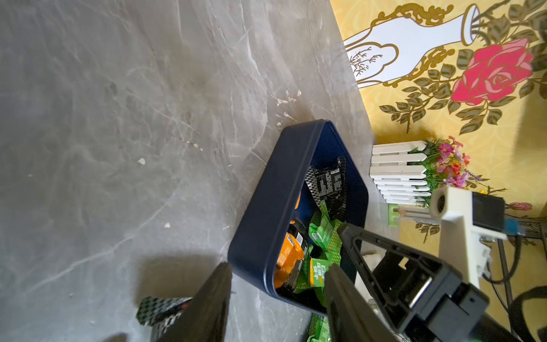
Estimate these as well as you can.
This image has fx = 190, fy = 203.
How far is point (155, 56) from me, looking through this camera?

148 mm

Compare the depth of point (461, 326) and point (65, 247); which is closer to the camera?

Point (65, 247)

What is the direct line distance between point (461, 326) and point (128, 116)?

287 mm

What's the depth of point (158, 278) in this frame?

145 mm

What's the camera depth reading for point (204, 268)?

171 mm

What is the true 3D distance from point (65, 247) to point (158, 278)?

60 mm

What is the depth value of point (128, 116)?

134 mm

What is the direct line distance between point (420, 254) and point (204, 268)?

189 mm

